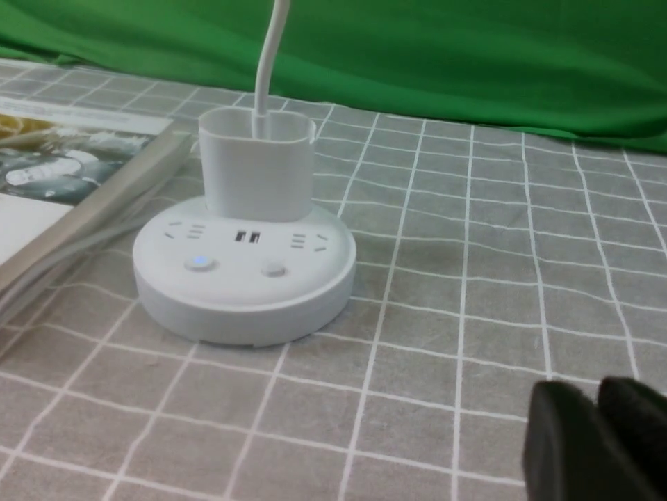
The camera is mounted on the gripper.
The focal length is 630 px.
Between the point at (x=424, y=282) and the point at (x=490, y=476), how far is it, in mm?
150 millimeters
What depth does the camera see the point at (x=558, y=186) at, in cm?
54.0 centimeters
